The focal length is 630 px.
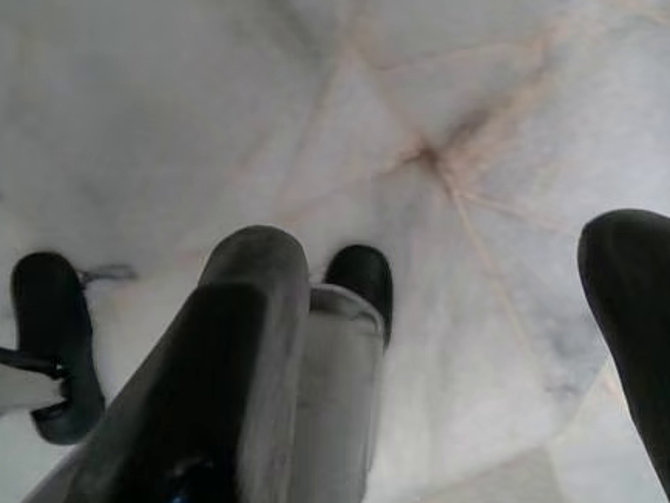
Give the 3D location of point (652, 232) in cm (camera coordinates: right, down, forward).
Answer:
(4.5, -0.3, 8.7)

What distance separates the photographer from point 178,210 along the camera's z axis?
2.154 feet

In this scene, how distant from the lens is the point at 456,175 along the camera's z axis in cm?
62.4

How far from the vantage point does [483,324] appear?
632mm

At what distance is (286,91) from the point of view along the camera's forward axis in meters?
0.637

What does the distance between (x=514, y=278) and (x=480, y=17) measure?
26.8 cm

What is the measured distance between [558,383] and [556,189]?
198 mm

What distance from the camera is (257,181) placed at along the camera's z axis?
64.6 cm

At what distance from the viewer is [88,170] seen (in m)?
0.665

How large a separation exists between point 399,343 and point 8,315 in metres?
0.414

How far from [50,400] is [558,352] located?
1.529ft

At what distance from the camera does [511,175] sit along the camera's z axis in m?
0.619

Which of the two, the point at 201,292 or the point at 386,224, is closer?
the point at 201,292

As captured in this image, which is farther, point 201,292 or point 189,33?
point 189,33

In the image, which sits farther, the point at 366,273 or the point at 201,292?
the point at 366,273

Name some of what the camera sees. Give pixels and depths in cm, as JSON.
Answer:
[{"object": "marble floor", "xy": [494, 37], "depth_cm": 61.3}]

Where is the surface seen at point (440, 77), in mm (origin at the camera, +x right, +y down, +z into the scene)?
(107, -177, 621)

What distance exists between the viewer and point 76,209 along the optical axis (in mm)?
669
